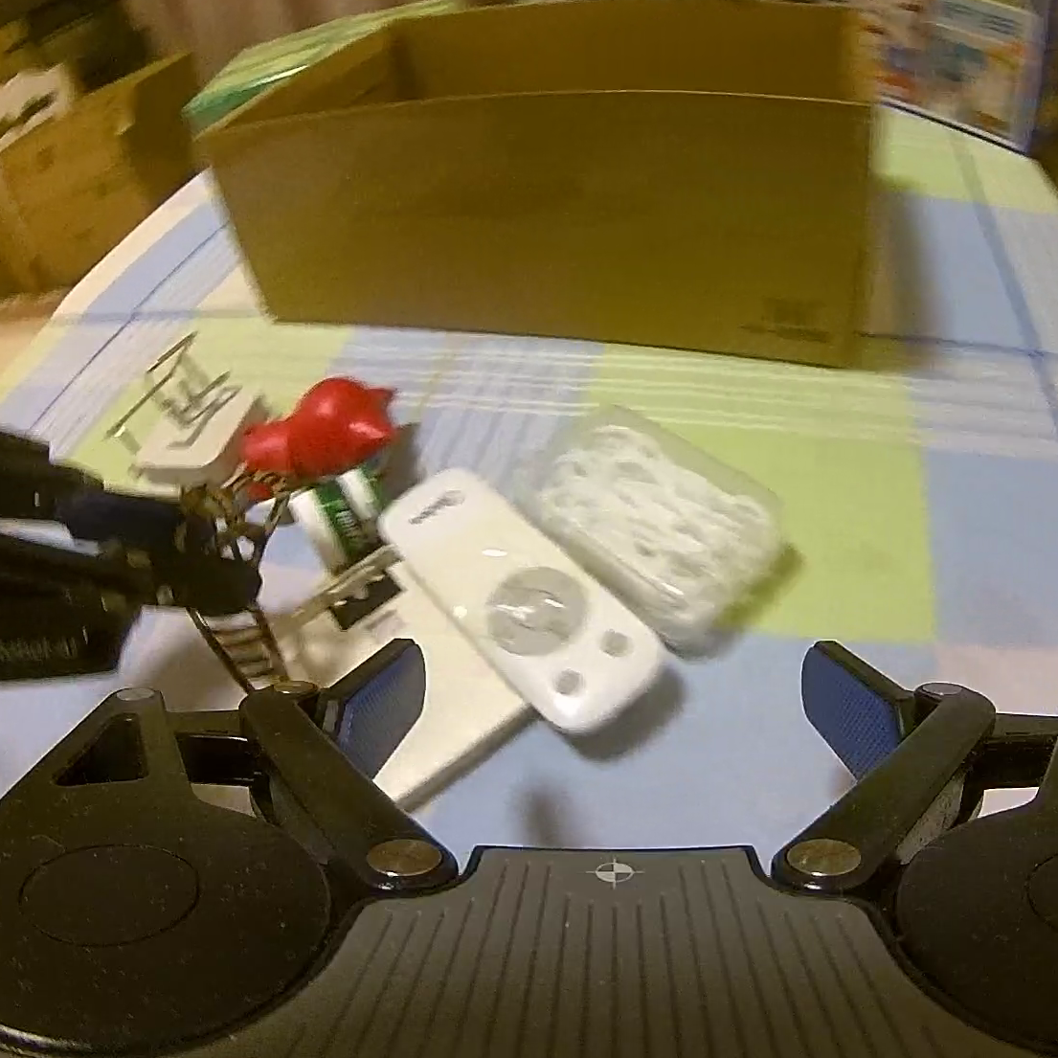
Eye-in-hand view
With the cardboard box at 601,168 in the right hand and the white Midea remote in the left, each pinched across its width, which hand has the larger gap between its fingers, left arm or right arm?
Right arm.

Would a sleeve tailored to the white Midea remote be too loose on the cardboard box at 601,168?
No.

